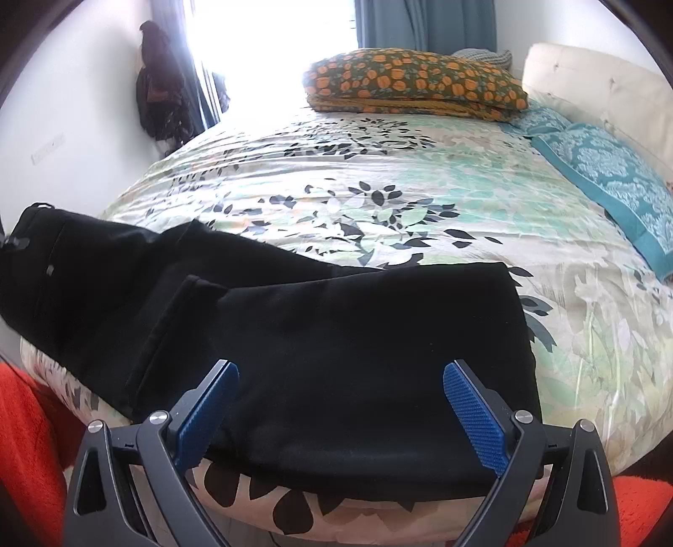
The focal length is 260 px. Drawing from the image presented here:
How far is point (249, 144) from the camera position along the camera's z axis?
2.166 feet

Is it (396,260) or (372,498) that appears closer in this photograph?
(372,498)

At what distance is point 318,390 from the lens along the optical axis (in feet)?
0.52

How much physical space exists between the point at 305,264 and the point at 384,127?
70.6 centimetres

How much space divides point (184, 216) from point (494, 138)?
0.88 meters

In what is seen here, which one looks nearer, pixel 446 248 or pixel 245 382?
pixel 245 382

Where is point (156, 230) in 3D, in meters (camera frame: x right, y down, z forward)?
(-0.330, -0.105, 0.369)

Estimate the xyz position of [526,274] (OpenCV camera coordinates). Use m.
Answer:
(0.202, -0.016, 0.228)

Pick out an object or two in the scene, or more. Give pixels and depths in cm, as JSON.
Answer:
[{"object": "bed", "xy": [420, 202], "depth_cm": 35.2}]

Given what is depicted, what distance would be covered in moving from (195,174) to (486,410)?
2.353 ft

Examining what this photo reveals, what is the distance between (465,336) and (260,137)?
84.7 centimetres

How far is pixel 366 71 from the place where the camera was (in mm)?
711

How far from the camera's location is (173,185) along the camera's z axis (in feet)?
1.74

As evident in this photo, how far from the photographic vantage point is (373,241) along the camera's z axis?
28.6 centimetres

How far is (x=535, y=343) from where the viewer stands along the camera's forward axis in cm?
17.6

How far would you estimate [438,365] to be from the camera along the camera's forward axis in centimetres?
15.9

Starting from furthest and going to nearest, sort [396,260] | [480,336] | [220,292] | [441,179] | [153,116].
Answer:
[153,116], [441,179], [396,260], [220,292], [480,336]

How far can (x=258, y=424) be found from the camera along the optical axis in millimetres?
146
